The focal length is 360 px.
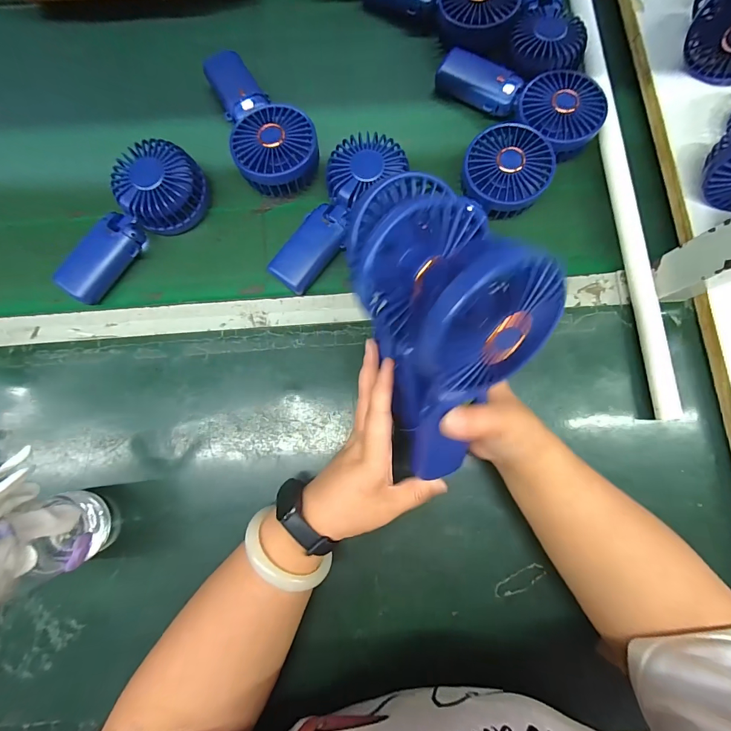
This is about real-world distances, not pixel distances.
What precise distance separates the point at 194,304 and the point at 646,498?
488mm

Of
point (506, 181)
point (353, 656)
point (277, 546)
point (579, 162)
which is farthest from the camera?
point (579, 162)

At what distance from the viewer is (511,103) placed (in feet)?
1.29

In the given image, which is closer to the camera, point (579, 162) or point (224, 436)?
point (224, 436)

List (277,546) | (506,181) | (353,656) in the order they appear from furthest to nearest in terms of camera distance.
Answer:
(506,181) → (353,656) → (277,546)

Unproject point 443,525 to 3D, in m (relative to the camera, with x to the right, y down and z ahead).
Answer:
(0.074, 0.153, 0.345)

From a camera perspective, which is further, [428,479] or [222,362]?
[222,362]

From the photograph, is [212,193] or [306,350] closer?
[306,350]

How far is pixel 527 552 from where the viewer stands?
34.1 centimetres

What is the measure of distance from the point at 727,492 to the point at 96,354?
623 millimetres

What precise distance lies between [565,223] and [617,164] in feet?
0.23

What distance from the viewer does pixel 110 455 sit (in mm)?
348

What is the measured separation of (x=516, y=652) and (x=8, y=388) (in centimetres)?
54.1

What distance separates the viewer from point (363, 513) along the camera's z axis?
0.28 metres

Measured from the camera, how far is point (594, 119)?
0.37 metres

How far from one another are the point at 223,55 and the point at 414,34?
0.740 ft

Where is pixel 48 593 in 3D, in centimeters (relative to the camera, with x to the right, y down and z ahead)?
(-28.9, 20.8, 33.0)

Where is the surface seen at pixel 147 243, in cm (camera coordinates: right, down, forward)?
(-23.4, -13.1, 38.9)

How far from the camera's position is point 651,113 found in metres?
0.39

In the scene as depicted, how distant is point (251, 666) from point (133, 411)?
0.807 feet

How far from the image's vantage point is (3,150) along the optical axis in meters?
0.62

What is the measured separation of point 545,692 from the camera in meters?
0.33

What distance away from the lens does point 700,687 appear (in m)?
0.22
